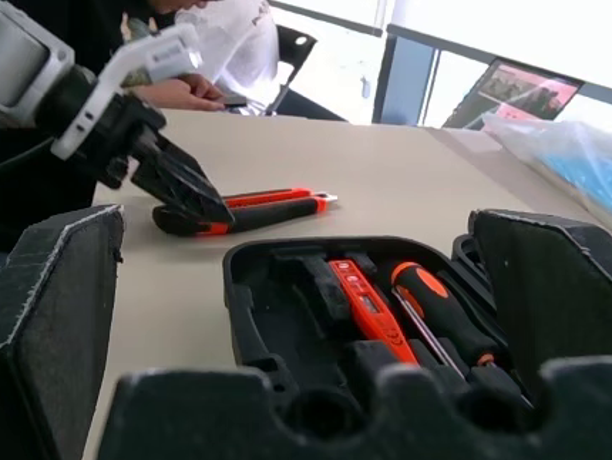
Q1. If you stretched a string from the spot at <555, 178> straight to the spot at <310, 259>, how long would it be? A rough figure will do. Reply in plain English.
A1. Measured in 3D, the distance from the spot at <555, 178> to the spot at <310, 259> is 38 centimetres.

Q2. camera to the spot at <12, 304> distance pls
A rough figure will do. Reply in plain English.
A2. Seen from the camera, the spot at <12, 304> lies at a depth of 6 centimetres.

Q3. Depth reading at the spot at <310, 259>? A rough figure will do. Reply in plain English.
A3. Seen from the camera, the spot at <310, 259> lies at a depth of 34 centimetres.

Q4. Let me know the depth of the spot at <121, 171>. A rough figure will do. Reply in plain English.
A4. The distance from the camera to the spot at <121, 171> is 37 centimetres.

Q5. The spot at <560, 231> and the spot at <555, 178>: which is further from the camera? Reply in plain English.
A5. Of the spot at <560, 231> and the spot at <555, 178>, the one sitting further away is the spot at <555, 178>.

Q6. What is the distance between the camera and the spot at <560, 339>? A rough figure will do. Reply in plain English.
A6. The spot at <560, 339> has a depth from the camera of 8 centimetres.

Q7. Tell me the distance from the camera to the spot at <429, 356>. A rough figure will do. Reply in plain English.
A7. The distance between the camera and the spot at <429, 356> comes out to 28 centimetres.

